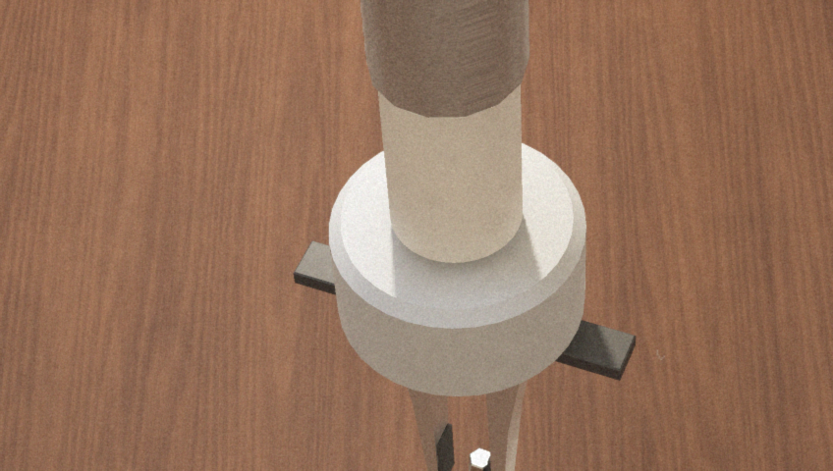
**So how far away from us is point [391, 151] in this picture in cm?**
58cm

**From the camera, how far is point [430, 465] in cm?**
73cm

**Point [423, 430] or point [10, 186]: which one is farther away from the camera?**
Point [10, 186]

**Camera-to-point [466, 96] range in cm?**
55cm

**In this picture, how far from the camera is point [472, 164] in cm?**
57cm

